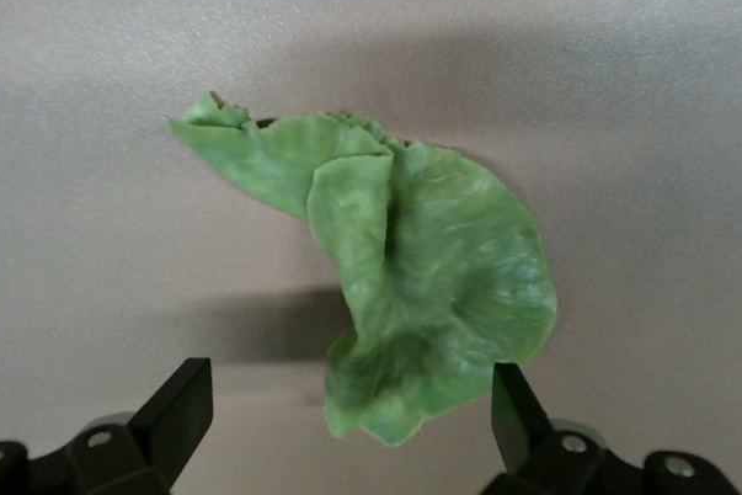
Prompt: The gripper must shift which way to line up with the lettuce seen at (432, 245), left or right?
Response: Right

